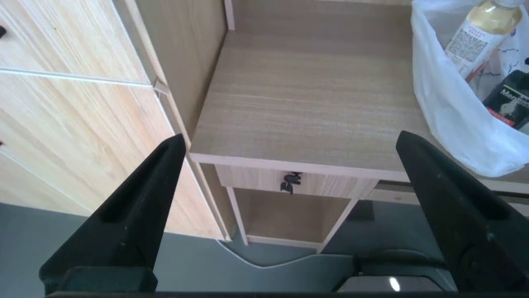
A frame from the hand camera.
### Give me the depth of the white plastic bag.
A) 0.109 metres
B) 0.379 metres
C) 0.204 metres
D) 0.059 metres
B

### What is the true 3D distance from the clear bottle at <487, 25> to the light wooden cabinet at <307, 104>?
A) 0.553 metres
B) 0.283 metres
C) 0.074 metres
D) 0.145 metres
B

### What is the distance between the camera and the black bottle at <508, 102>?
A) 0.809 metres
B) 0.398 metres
B

